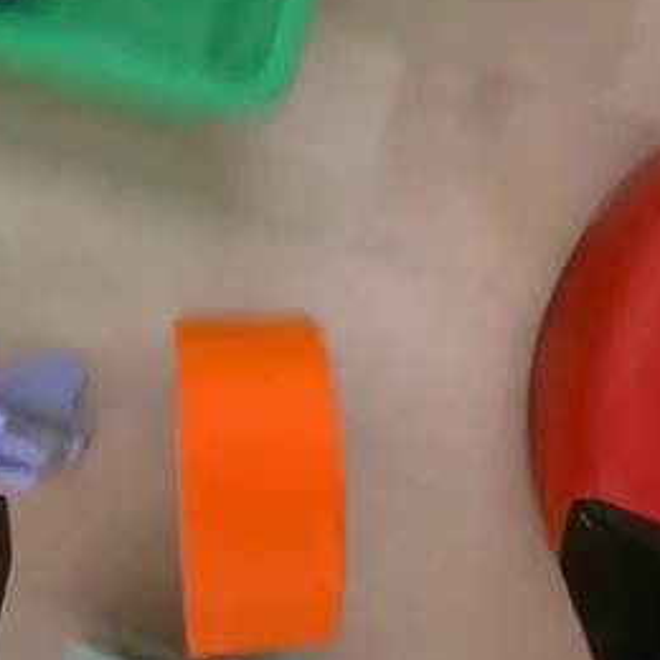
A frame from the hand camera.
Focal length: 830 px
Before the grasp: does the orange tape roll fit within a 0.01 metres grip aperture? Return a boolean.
false

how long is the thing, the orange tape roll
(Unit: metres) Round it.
0.06 metres

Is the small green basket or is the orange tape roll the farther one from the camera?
the small green basket

